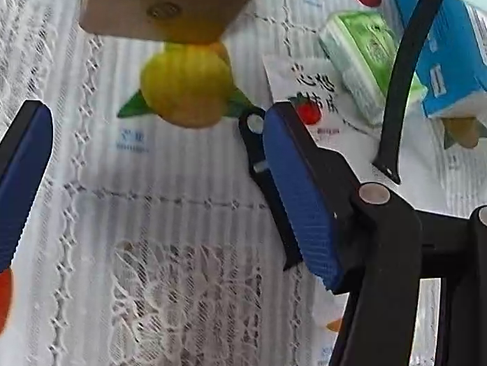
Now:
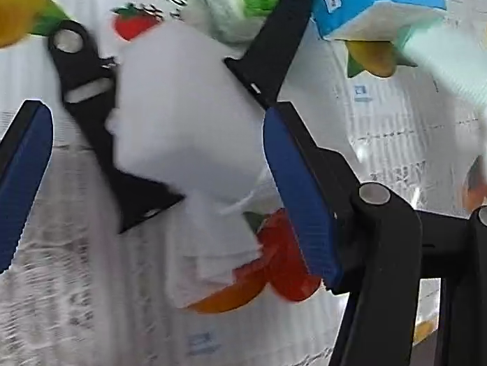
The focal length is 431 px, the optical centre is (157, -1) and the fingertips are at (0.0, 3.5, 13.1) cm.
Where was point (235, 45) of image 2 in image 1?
[374, 128]
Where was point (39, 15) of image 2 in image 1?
[230, 100]
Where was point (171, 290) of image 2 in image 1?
[315, 313]
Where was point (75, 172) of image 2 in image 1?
[255, 225]
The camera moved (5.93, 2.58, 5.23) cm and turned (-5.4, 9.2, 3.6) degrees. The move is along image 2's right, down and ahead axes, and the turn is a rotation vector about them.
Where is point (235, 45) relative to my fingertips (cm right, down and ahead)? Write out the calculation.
Same point in image 1: (374, 128)
Lens distortion: too large to triangulate
Estimated depth ≈ 21.7 cm
Right of the camera = (x - centre x) · depth / focal length = (235 - 157) · 21.7 / 431 = 3.9 cm
Down from the camera = (y - centre y) · depth / focal length = (45 - (-1)) · 21.7 / 431 = 2.3 cm
From the fingertips = (right, down, depth) - fingertips = (3.9, 2.3, 21.7) - (0.0, 3.5, 13.1) = (3.9, -1.2, 8.6) cm
Would the fingertips close on that exact spot? no
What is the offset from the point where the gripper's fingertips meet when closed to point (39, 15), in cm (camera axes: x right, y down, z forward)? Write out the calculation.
Same point in image 1: (230, 100)
Lens distortion: small
Corrected for the turn = (230, 100) rotated by (5.4, -9.2, -3.6) degrees = (164, 54)
Disparity in x = 164 - 39 = 125 px
Pixels from centre = 164 - 157 = 7 px
Depth = (focal length · move right - pixels from centre · move ahead) / disparity = (431 · 5.93 - 7 · 5.23) / 125 = (2555.83 - 36.61) / 125 = 2519.22 / 125 = 20.2 cm
Right of the camera ≈ -5.7 cm
Down from the camera ≈ 0.7 cm
From the fingertips = (right, down, depth) - fingertips = (-5.7, 0.7, 20.2) - (0.0, 3.5, 13.1) = (-5.7, -2.8, 7.1) cm
Would the fingertips close on that exact spot? no
